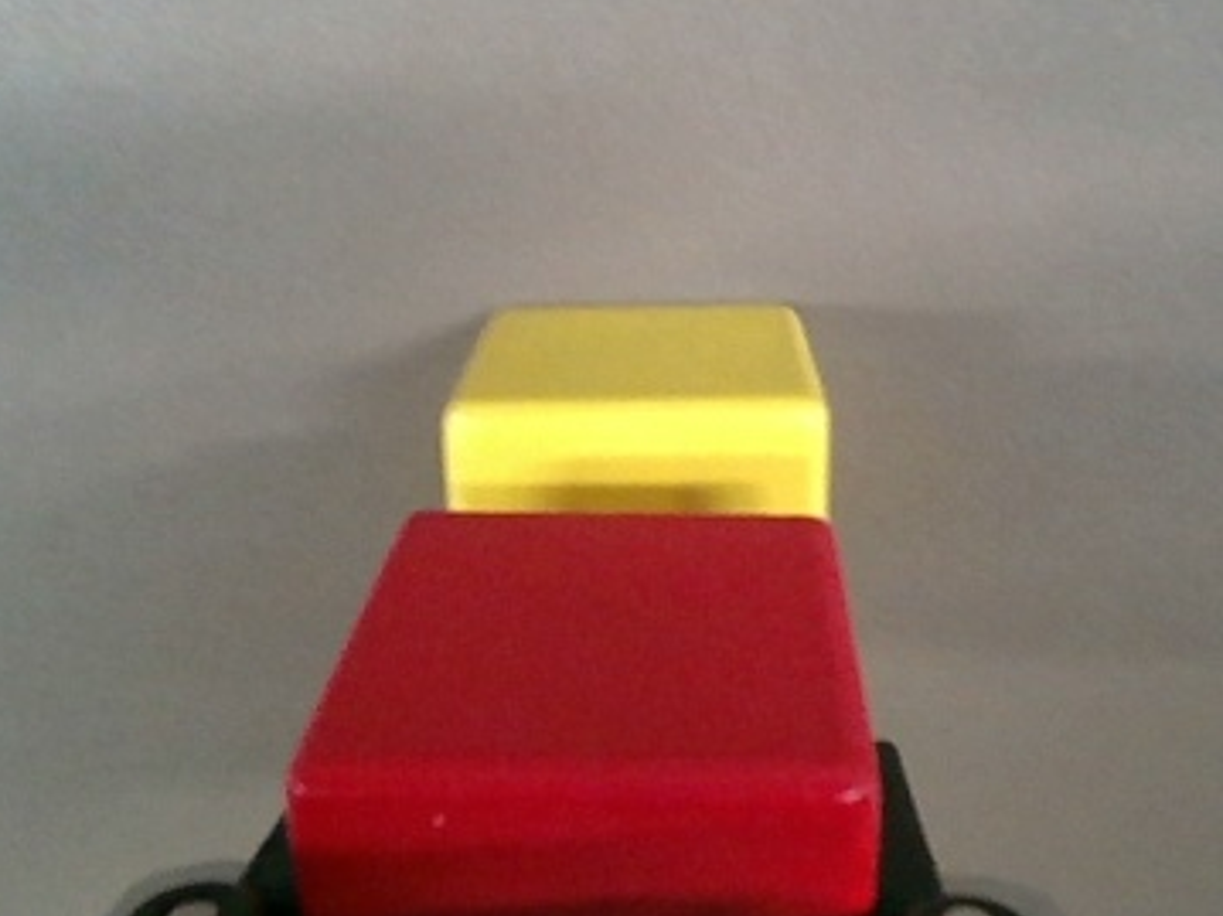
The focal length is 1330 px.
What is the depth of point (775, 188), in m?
0.216
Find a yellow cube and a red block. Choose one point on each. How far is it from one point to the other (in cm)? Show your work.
Yellow cube: pixel (584, 406), depth ≈ 17.0 cm
Red block: pixel (591, 791), depth ≈ 11.2 cm
Offset in the image plane ≈ 3.1 cm
Depth offset = 17.0 - 11.2 = 5.8 cm
Total distance = √(offset in the image plane² + depth offset²) = √(3.1² + 5.8²) = 6.6 cm
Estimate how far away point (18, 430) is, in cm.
23.0
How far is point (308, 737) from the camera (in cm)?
11.7
